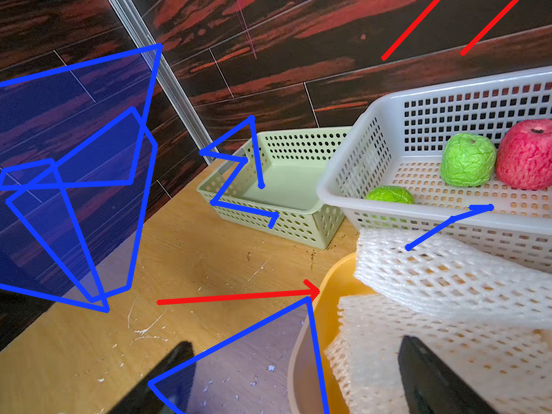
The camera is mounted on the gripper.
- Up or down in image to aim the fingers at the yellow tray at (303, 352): Down
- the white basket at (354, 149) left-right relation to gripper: Right
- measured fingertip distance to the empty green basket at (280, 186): 0.447 metres
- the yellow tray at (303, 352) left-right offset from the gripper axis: Right 0.008 metres
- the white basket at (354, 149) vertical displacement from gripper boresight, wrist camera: Up 0.008 metres
